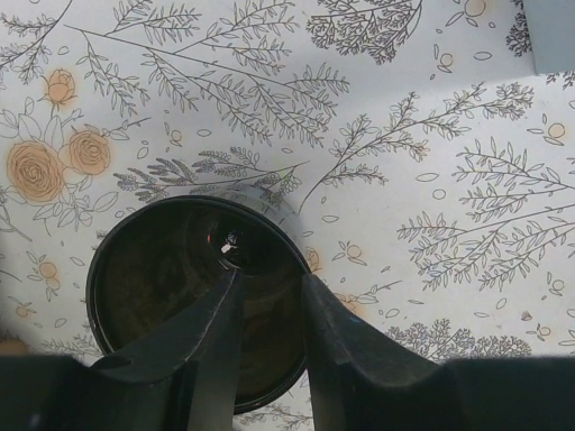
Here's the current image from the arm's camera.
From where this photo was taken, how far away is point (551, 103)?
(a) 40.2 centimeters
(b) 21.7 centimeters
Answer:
b
